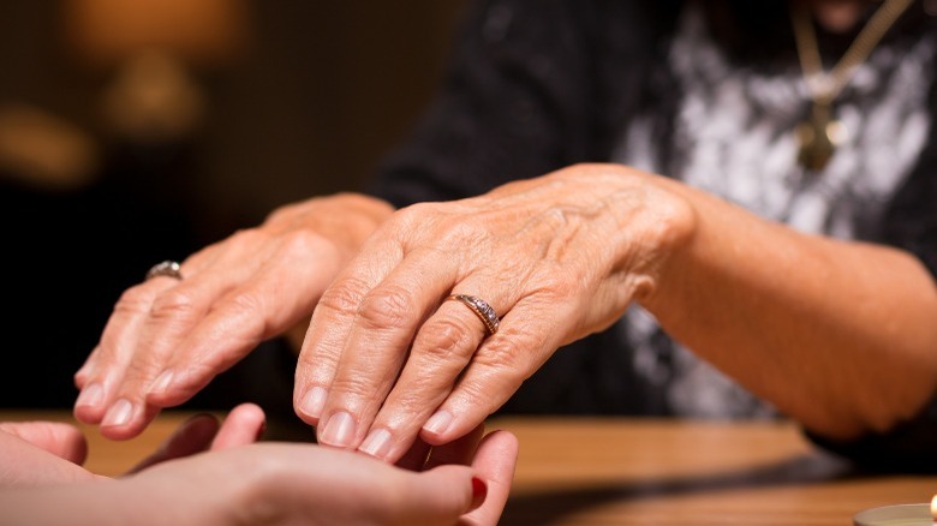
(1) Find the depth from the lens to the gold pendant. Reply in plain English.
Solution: Around 83.5 centimeters.
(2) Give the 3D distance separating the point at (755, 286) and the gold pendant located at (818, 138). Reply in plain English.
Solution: It comes to 24.4 centimeters.
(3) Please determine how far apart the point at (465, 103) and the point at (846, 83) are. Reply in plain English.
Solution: ~18.6 centimeters
